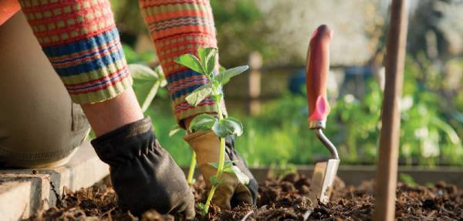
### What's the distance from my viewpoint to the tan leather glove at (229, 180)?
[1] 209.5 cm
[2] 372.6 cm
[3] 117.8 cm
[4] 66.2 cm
[3]

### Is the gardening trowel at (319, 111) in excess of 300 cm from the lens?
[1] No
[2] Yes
[1]

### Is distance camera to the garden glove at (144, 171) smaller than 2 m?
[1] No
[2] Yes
[2]

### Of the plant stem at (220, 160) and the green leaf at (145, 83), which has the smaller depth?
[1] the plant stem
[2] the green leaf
[1]

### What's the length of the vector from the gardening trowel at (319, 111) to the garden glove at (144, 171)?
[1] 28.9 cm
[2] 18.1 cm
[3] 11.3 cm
[1]

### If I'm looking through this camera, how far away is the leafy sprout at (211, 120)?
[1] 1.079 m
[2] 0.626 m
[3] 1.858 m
[1]

